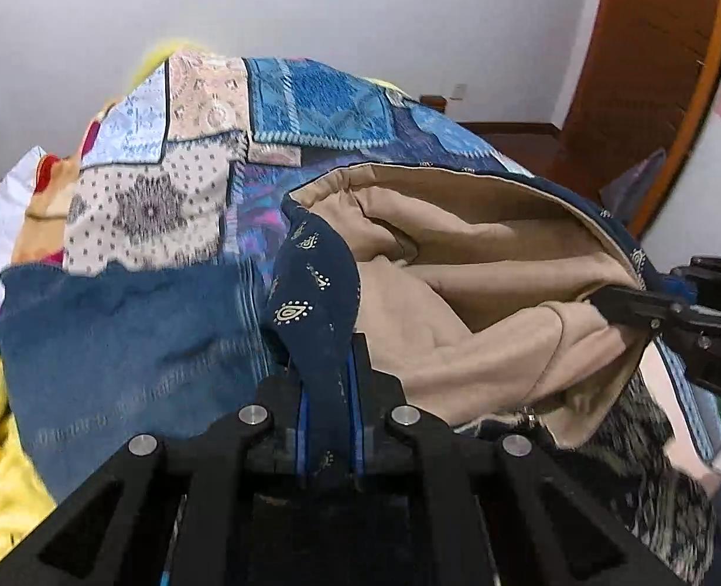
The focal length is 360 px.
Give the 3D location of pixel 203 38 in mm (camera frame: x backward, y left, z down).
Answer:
(-934, 539, -880)

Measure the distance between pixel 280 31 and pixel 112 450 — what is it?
4.420 feet

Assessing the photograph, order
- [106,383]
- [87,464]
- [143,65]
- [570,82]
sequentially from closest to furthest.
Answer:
[87,464] → [106,383] → [143,65] → [570,82]

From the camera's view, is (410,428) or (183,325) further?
(183,325)

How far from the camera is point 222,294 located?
0.289 m

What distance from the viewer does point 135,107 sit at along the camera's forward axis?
41.8cm

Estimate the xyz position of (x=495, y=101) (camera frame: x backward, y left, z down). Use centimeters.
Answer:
(-165.2, -76.0, -101.0)

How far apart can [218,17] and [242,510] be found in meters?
1.364

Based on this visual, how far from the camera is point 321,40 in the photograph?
1.110 meters

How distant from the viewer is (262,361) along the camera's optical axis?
262 mm

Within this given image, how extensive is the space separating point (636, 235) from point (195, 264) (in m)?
1.426

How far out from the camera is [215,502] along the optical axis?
5.4cm

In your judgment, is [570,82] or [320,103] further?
[570,82]

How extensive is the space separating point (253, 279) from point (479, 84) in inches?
68.75

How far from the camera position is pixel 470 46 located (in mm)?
1324

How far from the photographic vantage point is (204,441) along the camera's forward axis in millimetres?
69

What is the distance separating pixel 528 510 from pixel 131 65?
1439 millimetres

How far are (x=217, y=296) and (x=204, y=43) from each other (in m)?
1.171

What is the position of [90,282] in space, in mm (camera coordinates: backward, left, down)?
(-285, 268, -3)

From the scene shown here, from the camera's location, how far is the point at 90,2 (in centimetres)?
61.8

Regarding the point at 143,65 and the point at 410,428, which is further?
the point at 143,65

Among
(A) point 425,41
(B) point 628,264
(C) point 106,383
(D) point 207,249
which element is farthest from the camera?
(A) point 425,41

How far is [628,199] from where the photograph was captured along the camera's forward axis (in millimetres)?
1274
